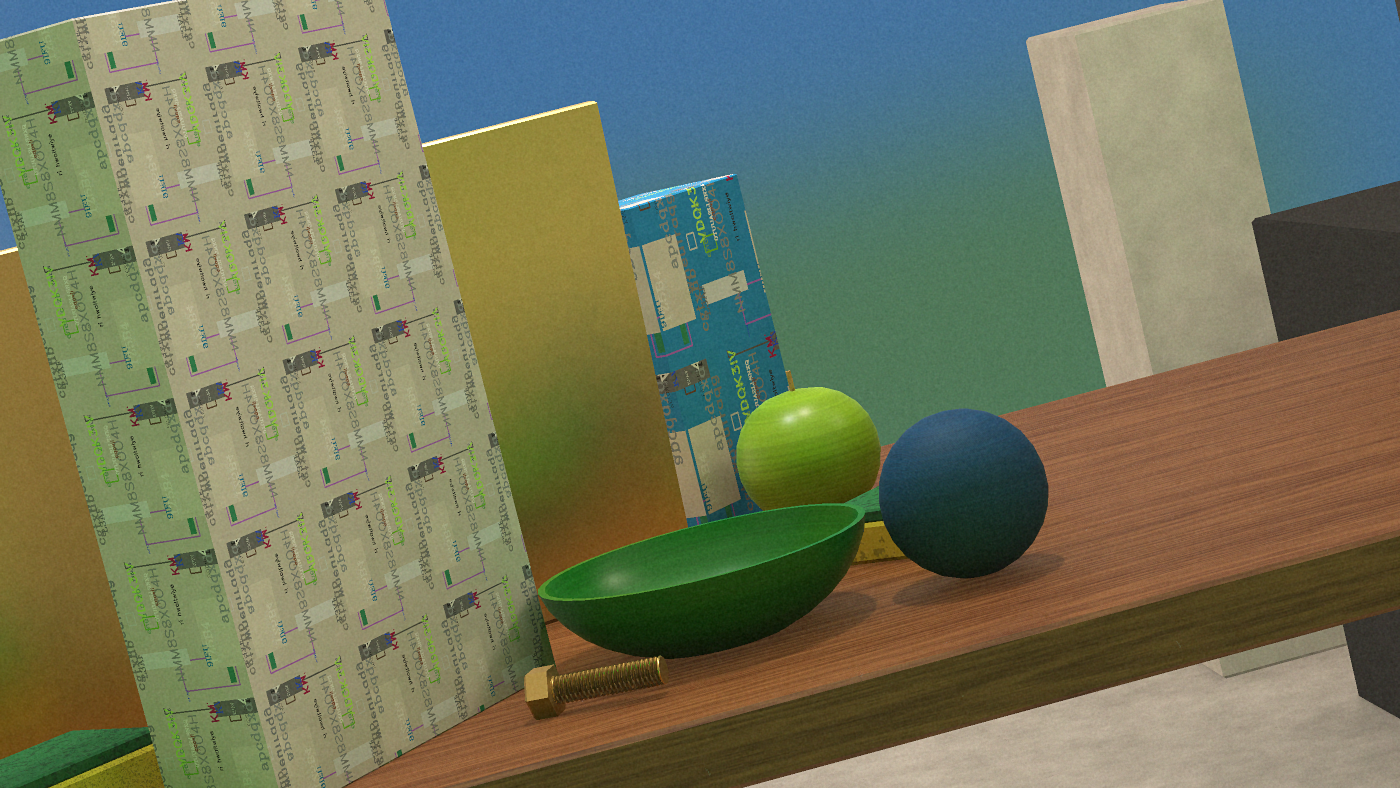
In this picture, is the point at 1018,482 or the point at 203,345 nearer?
the point at 203,345

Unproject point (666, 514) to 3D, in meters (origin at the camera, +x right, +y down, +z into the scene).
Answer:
(-0.016, 0.057, 1.452)

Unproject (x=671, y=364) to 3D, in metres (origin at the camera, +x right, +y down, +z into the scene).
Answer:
(-0.014, -0.015, 1.534)

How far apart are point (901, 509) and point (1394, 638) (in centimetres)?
206.1

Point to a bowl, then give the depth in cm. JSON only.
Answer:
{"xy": [711, 600], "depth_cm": 123.3}

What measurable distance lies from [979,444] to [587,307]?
240mm

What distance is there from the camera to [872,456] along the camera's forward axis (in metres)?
1.51

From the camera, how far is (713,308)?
1.57 meters

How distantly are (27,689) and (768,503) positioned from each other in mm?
379

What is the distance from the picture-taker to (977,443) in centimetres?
126.4

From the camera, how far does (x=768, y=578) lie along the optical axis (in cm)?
123.6

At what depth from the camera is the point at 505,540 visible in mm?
1299

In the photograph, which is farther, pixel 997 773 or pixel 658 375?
pixel 997 773

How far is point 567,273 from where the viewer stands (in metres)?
1.42

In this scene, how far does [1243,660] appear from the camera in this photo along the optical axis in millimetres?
3639

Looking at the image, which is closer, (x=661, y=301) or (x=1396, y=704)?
(x=661, y=301)

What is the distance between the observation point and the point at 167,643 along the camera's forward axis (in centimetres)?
117.1

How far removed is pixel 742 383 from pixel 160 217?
489 mm
